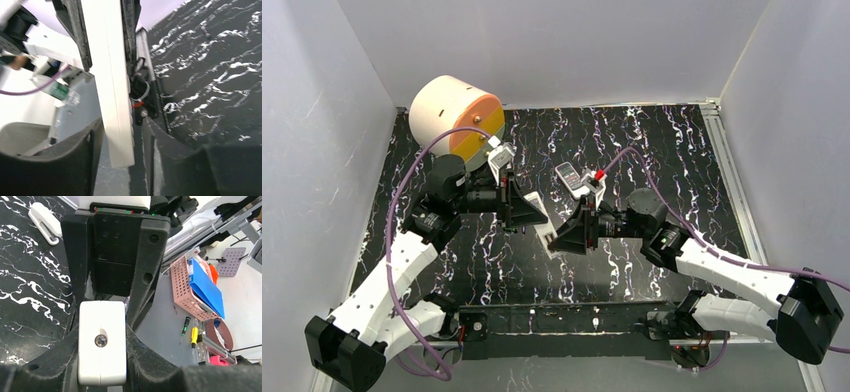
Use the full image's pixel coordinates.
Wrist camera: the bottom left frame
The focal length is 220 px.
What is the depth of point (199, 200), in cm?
32.6
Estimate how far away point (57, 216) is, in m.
0.623
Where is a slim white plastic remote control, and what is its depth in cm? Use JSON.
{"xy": [102, 359], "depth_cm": 9.1}
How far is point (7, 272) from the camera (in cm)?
44.8
